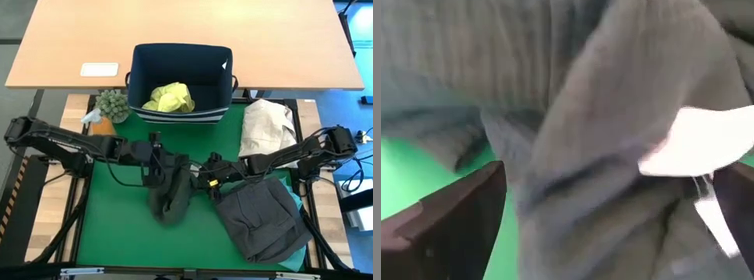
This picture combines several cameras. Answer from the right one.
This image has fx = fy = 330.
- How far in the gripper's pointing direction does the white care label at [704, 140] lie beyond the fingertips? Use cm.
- 1.8 cm
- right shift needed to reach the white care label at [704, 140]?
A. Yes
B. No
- A
